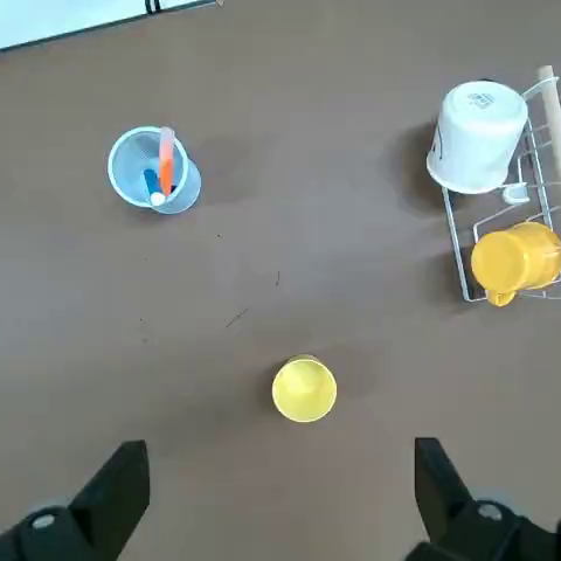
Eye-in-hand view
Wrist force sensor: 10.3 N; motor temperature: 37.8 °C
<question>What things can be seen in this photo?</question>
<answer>Cups, mugs, a wire rack, toothbrush-like items, robot grippers</answer>
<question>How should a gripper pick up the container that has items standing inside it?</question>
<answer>Grip it gently by the sides and keep it upright so the contents don't spill out.</answer>
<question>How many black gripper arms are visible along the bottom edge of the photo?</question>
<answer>There are two black gripper arms.</answer>
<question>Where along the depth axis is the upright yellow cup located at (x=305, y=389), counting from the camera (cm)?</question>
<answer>60.9</answer>
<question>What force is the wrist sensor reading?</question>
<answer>The wrist force sensor reads 10.3 N.</answer>
